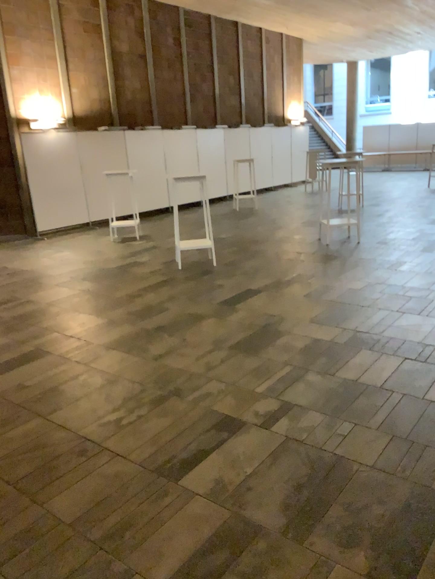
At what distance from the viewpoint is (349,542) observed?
1853 millimetres

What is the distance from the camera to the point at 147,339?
3908 millimetres

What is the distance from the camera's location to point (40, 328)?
14.2 ft

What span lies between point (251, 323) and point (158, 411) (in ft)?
4.75

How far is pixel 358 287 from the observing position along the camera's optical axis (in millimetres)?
4773

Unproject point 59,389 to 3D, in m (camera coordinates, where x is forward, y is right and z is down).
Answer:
(3.20, -1.04, 0.70)

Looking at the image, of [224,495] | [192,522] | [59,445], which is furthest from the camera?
[59,445]

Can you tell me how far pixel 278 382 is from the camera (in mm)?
3105

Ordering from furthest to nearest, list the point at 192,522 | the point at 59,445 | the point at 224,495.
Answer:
the point at 59,445
the point at 224,495
the point at 192,522

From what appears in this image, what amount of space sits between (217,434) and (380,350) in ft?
4.82

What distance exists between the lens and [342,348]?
3.52 metres

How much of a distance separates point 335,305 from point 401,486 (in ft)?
7.73

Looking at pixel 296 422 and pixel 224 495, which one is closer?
pixel 224 495

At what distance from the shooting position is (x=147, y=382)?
126 inches

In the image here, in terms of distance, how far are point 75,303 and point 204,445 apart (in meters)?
2.85

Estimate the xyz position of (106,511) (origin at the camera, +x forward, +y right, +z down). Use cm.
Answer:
(209, -47, 99)

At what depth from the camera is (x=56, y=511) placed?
6.91 feet

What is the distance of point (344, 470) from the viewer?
2252 mm

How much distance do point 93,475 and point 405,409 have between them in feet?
5.57

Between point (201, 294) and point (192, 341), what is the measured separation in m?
1.18

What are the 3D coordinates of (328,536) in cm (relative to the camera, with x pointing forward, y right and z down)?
(189, 44, 99)
